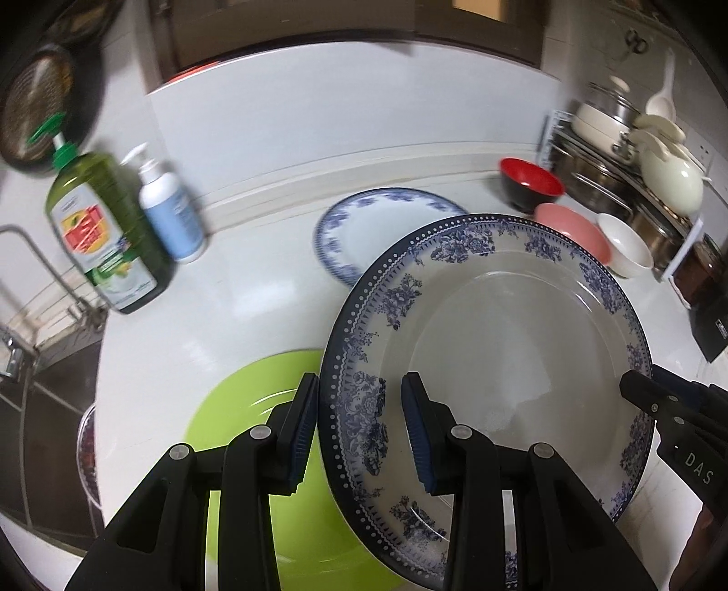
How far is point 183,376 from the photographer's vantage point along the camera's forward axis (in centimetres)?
24.5

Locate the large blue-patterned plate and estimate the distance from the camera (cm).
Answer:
[501, 327], 14.1 cm

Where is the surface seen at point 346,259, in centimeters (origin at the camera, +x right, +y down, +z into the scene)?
(-1.7, -5.8, 32.2)

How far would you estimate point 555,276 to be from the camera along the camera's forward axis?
5.78 inches

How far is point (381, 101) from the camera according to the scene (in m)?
0.329

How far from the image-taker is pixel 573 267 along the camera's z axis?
0.466 ft

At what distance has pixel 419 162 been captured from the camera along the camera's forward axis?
42.5cm

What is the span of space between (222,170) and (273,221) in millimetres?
112

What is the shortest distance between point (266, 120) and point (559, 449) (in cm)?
44.8

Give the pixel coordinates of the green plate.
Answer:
(241, 402)

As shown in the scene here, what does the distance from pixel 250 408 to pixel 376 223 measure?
27.8 cm

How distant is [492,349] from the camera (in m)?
0.136

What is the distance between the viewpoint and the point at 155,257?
28.8 cm

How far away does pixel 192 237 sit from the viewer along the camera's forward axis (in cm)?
32.4

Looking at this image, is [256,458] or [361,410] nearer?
[256,458]

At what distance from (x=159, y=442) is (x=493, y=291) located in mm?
314

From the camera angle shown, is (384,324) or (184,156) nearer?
(384,324)

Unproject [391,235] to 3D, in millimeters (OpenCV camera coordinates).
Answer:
(41, -97, 353)
